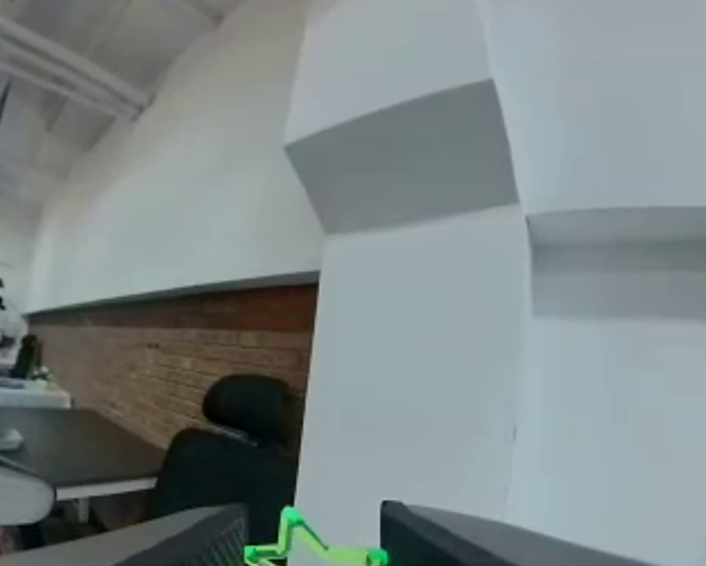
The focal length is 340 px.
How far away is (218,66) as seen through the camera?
1437 mm

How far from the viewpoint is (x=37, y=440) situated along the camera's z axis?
0.896 metres

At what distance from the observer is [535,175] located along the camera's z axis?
556mm

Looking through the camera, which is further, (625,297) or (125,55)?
(125,55)

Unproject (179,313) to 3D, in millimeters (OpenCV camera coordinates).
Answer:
(-706, 114, 1278)

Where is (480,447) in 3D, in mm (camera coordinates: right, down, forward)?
(194, 236, 457)

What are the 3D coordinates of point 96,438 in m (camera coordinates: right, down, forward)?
(-1.081, 0.636, 1.101)

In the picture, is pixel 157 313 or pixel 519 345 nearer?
pixel 519 345

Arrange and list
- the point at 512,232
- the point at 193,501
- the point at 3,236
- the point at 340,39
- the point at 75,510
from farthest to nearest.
the point at 3,236
the point at 75,510
the point at 193,501
the point at 340,39
the point at 512,232

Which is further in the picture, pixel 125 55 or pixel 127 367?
pixel 125 55

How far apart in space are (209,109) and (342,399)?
1.366 metres

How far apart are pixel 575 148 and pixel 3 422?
2103mm

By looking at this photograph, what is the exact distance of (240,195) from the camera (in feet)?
3.399

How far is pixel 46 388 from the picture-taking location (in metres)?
1.768

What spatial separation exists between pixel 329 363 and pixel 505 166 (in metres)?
0.458

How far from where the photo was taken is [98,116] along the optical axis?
231.2 cm

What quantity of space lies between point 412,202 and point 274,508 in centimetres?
71.1

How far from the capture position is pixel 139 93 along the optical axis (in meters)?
1.845

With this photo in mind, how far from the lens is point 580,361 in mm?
570

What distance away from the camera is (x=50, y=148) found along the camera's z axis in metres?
2.535

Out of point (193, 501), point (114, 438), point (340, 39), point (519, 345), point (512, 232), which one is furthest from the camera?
point (114, 438)

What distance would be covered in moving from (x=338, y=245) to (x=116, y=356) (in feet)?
5.000

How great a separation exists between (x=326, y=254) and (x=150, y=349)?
1107 mm
